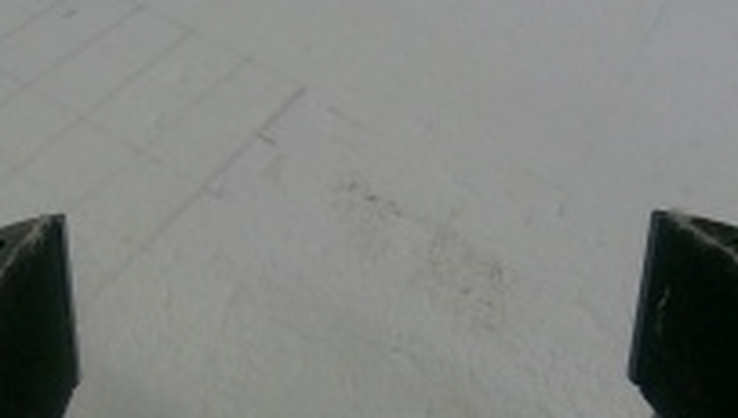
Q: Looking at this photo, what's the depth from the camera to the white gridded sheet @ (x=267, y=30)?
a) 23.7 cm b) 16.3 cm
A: a
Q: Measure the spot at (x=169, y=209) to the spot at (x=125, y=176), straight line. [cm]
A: 1.5 cm
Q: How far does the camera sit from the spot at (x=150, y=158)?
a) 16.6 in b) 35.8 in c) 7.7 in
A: c
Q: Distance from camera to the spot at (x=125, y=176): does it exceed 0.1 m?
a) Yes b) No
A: a
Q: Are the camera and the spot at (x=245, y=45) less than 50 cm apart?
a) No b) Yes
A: b
